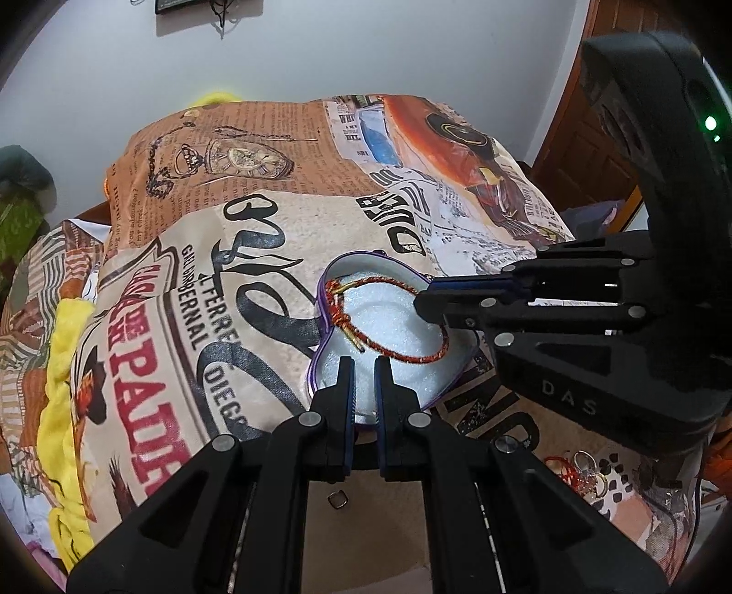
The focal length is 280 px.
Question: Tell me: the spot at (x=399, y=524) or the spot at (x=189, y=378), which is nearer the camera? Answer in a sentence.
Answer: Comparing the spot at (x=399, y=524) and the spot at (x=189, y=378), the smaller distance from the camera belongs to the spot at (x=399, y=524).

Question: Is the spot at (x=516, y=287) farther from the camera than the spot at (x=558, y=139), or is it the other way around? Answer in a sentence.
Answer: Of the spot at (x=516, y=287) and the spot at (x=558, y=139), the one sitting further away is the spot at (x=558, y=139).

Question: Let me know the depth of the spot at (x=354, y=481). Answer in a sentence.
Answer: The z-distance from the camera to the spot at (x=354, y=481) is 128mm.

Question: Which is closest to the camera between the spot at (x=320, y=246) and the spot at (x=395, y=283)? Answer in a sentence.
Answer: Depth-wise, of the spot at (x=320, y=246) and the spot at (x=395, y=283), the nearer is the spot at (x=395, y=283).

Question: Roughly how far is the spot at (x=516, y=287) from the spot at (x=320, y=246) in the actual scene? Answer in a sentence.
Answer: Measured in 3D, the distance from the spot at (x=516, y=287) to the spot at (x=320, y=246) is 161mm.

